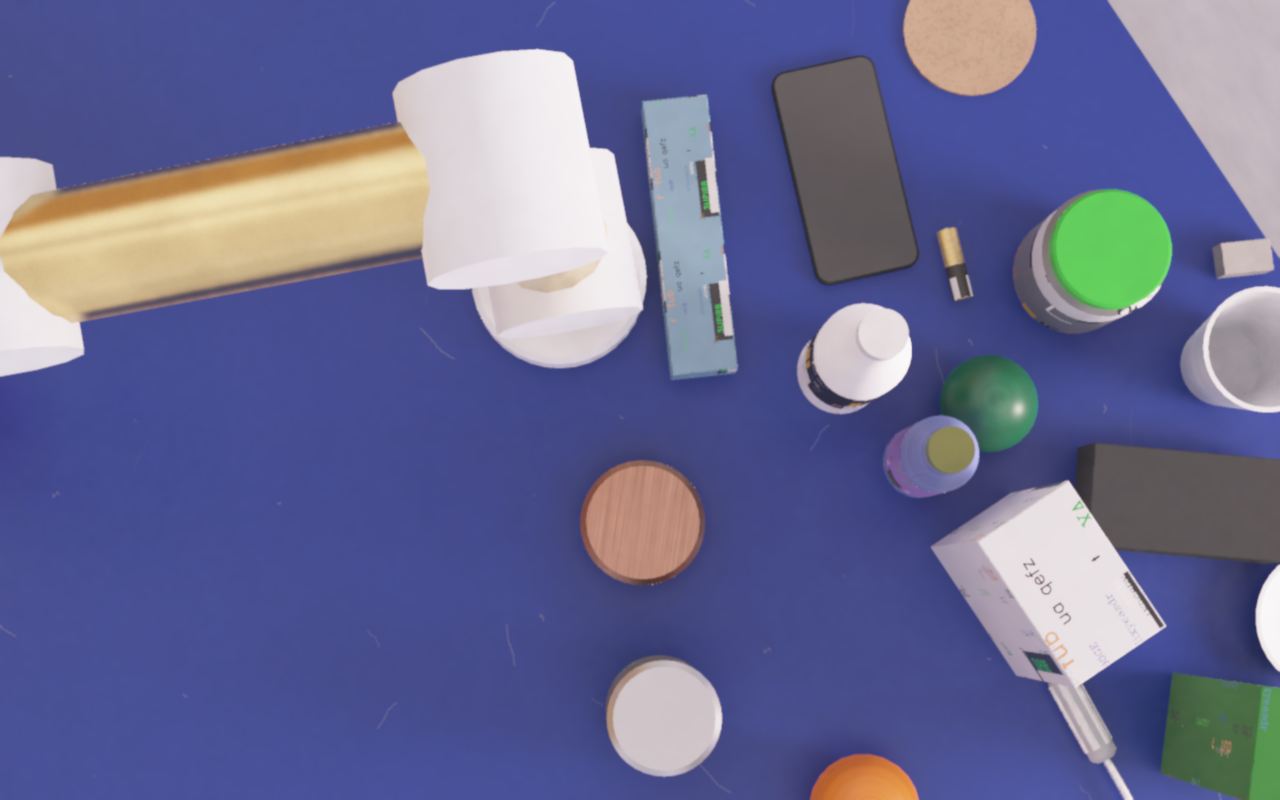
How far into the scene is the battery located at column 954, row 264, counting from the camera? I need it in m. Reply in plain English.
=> From the viewpoint of this photo, the battery located at column 954, row 264 is 1.53 meters away.
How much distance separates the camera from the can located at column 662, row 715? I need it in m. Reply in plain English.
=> The image puts the can located at column 662, row 715 at a depth of 1.41 meters.
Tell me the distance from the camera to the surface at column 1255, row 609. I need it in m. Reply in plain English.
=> In this image, the depth of the surface at column 1255, row 609 is roughly 1.53 meters.
